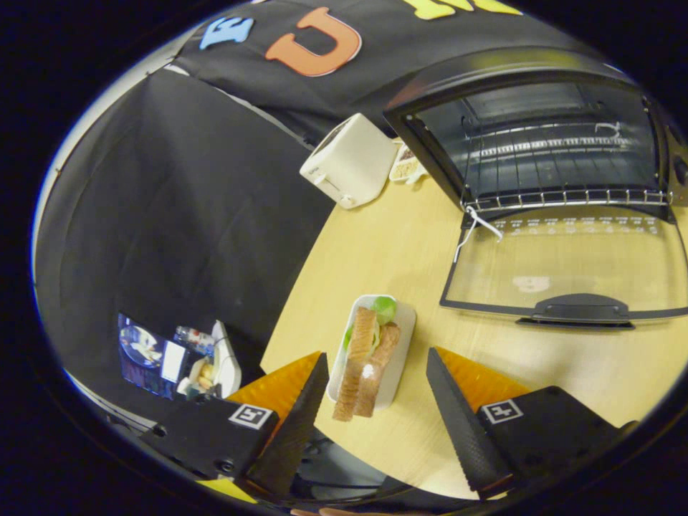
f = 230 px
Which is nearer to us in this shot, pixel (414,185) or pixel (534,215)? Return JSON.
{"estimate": "pixel (534,215)"}
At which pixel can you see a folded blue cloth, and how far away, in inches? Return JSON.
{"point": null, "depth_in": null}
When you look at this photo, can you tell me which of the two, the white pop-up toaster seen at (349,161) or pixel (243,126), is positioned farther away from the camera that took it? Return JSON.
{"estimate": "pixel (243,126)"}
